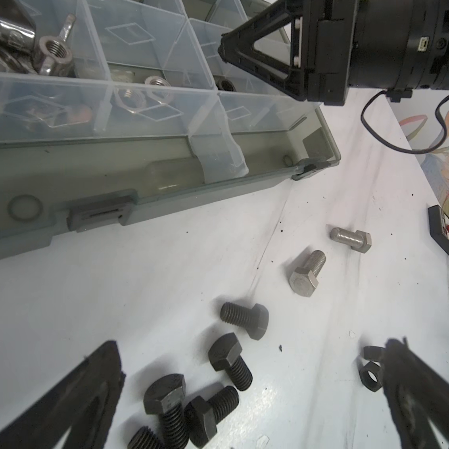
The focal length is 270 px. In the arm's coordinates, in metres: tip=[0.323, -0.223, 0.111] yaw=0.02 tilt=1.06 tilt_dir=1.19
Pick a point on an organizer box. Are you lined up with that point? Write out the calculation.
Organizer box: pixel (41, 179)
Where the gripper would land if lowered straight down: (156, 355)
Gap right in the picture ~ -0.085 m
Gap up in the picture ~ 0.090 m
Picture right, in the arm's axes = (cos(yaw), sin(yaw)) = (cos(0.02), sin(0.02)) = (1.000, 0.020)
Picture up, in the arm's axes = (-sin(yaw), cos(yaw)) = (-0.020, 1.000)
Move = gap right * picture right + gap up * picture up = -0.085 * (1.000, 0.020) + 0.090 * (-0.020, 1.000) = (-0.087, 0.088) m
New position = tip + move = (0.323, -0.223) + (-0.087, 0.088) = (0.236, -0.135) m
Length of the move = sqrt((-0.087)**2 + 0.088**2) = 0.124 m
Lined up (within 0.02 m)? 0.124 >= 0.02, so no
